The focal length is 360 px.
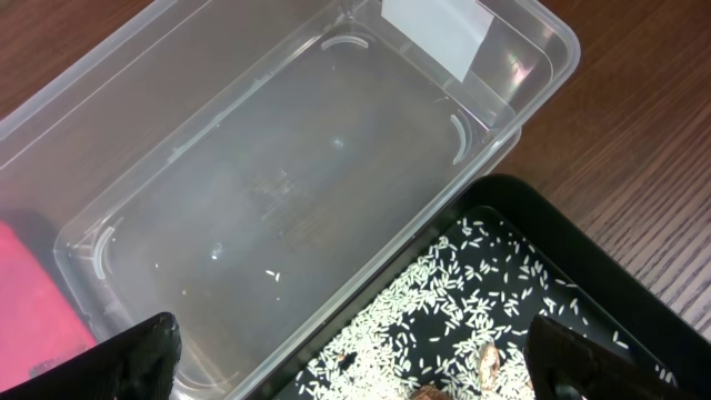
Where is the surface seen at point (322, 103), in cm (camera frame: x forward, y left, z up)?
(27.9, 2.3, 7.4)

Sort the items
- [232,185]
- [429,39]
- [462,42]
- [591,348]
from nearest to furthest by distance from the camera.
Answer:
[591,348] < [462,42] < [429,39] < [232,185]

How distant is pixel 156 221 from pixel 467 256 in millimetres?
226

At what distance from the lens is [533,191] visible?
0.687ft

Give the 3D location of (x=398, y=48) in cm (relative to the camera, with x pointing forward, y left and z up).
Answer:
(28.3, -3.6, 11.8)

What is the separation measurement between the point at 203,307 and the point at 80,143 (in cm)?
12.7

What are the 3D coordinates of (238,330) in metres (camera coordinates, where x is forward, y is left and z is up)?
(0.242, 0.077, -0.089)

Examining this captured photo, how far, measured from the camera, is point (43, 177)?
212mm

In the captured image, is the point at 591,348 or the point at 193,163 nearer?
the point at 591,348

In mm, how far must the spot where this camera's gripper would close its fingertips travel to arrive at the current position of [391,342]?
153

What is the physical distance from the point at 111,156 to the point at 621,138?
359 millimetres

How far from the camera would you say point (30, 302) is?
0.854ft

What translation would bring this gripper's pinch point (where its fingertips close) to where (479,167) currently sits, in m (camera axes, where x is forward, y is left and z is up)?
(0.060, -0.055, 0.049)

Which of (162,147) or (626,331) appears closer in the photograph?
(626,331)

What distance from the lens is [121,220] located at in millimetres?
269

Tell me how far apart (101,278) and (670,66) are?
448mm

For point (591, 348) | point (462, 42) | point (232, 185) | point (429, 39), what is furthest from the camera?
point (232, 185)

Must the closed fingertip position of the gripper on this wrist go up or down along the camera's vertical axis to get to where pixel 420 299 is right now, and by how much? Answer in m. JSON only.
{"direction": "down", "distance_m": 0.032}

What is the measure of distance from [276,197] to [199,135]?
0.269ft

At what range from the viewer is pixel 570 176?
0.830 feet

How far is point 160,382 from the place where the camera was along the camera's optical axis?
0.086m

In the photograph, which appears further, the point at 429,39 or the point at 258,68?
the point at 258,68

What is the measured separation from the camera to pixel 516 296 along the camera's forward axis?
0.234 m

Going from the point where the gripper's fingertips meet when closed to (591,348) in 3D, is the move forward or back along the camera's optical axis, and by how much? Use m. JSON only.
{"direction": "back", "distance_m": 0.022}

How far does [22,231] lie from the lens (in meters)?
0.232

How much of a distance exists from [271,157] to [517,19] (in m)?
0.181

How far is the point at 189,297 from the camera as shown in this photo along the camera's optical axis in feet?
0.820
